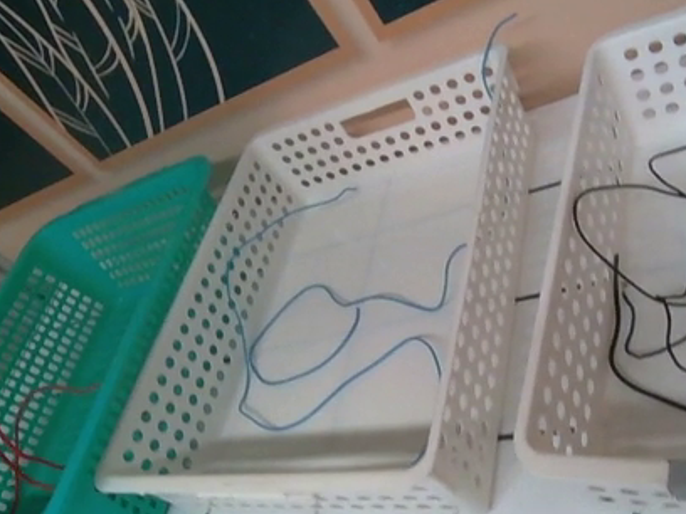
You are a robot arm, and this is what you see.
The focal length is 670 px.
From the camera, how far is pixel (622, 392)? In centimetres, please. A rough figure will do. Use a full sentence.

The estimated depth of pixel (622, 392) from the camera is 34 centimetres.

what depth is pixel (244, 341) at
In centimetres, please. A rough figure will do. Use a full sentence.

Measured from the camera, pixel (244, 341) is 54 centimetres away.

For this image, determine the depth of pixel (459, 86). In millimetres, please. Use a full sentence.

The depth of pixel (459, 86) is 513 millimetres.

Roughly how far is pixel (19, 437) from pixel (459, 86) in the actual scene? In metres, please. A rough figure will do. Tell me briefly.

Straight-line distance, pixel (19, 437) to pixel (459, 86): 0.50 metres.

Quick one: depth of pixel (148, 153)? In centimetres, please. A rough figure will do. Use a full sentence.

From the viewpoint of this photo, pixel (148, 153) is 70 centimetres away.

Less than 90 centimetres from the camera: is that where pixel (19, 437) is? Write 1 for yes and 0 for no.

1

